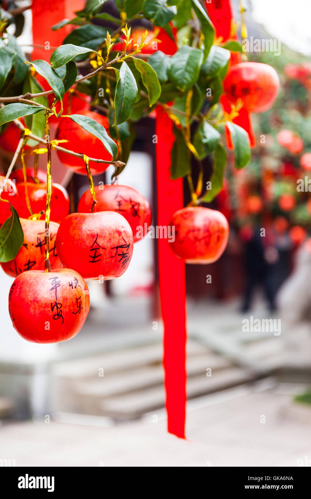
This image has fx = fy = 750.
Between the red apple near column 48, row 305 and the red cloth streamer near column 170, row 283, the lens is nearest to the red apple.
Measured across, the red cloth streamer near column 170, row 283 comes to 1.2 in.
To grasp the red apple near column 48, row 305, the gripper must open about 2.8 in.
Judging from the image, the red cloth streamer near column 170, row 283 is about 15.5 in long.
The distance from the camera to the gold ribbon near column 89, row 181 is 26.8 in.
